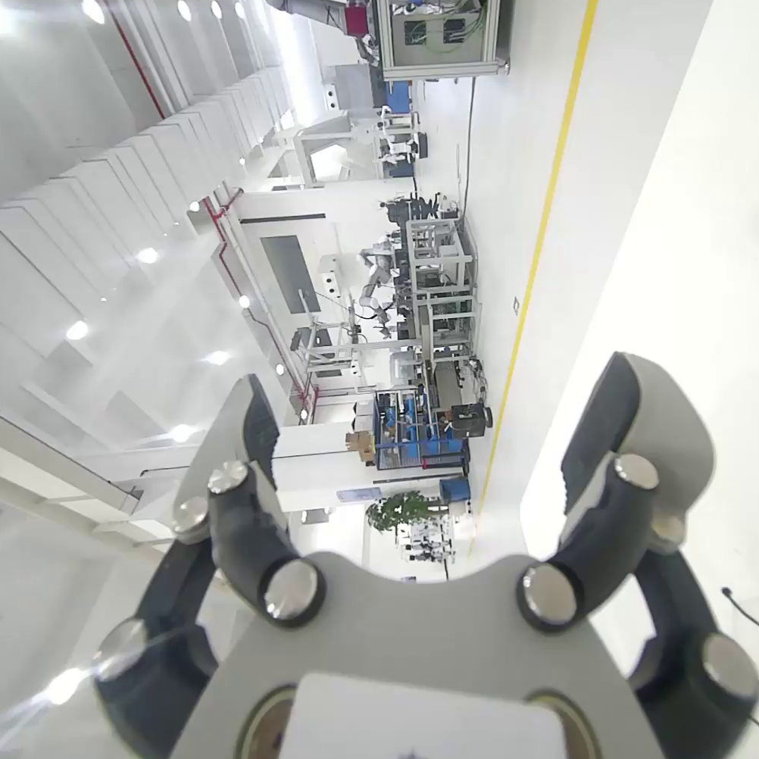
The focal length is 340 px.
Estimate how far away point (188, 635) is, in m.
0.066
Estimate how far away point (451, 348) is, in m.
4.737
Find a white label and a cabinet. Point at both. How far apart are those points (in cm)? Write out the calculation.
White label: pixel (424, 723), depth ≈ 4.2 cm
Cabinet: pixel (440, 23), depth ≈ 242.9 cm
Difference in the image plane ≈ 241.0 cm
Depth difference = 242.9 - 4.2 = 238.7 cm
Straight-line distance = sqrt(difference in the image plane^2 + depth difference^2) = sqrt(241.0^2 + 238.7^2) = 339.2 cm
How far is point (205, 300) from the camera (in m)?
5.562
